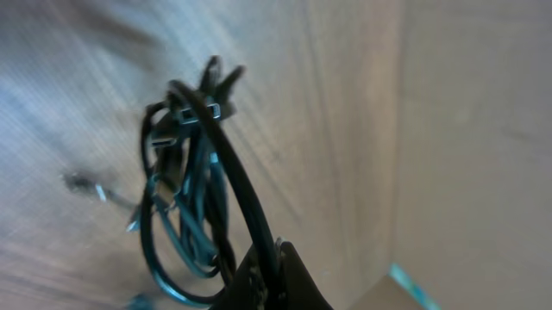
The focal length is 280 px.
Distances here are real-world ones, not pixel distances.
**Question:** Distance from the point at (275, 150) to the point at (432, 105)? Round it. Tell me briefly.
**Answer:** I'd say 27cm.

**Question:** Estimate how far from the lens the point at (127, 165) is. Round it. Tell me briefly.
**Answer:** Roughly 29cm from the viewpoint.

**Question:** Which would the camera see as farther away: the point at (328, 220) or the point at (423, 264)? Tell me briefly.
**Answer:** The point at (423, 264), by depth.

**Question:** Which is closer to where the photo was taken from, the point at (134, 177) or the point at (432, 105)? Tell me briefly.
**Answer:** The point at (134, 177) is closest.

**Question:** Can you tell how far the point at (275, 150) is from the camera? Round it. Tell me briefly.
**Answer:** Roughly 39cm from the viewpoint.

